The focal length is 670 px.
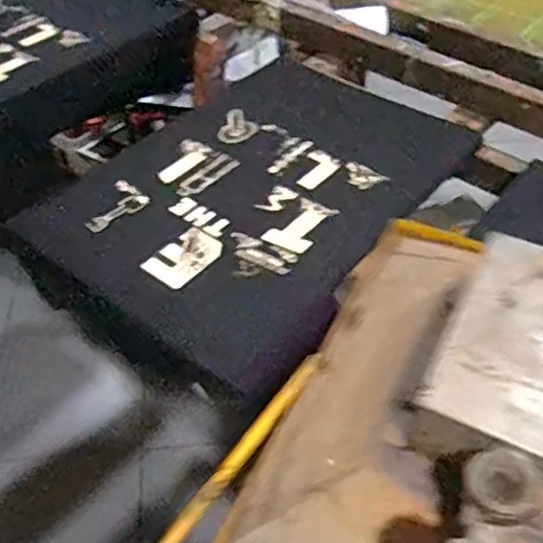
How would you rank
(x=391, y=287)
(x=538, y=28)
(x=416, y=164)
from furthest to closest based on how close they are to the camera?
1. (x=538, y=28)
2. (x=416, y=164)
3. (x=391, y=287)

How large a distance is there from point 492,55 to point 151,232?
0.69 m

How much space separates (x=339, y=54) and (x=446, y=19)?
20.9 centimetres

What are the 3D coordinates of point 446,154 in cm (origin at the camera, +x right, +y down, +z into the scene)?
(27.5, -18.4, 105.3)

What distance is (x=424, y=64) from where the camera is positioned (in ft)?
3.88

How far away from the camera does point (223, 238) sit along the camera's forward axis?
2.899 feet

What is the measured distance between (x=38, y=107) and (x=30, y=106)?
1.9 centimetres

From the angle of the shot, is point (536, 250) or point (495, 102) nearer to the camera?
point (536, 250)

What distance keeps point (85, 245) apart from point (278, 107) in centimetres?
42.7

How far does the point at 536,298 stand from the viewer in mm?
551

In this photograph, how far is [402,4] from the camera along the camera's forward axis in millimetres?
1263

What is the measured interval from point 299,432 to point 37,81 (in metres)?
0.95

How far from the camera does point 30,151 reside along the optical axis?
4.558ft

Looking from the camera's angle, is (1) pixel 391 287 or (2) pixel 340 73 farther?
(2) pixel 340 73

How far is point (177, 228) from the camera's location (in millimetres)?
896

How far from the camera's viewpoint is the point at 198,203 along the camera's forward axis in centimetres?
93.5

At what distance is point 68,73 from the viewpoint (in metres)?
1.31

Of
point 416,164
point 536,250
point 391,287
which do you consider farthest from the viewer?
point 416,164

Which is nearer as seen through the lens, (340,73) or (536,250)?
(536,250)

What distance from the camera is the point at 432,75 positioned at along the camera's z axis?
1.17m

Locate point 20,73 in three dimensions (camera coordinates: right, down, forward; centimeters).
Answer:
(-45.4, -35.8, 121.6)

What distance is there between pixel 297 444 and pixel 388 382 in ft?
0.32

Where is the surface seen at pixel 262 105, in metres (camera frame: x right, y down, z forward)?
(-0.015, -0.275, 1.111)
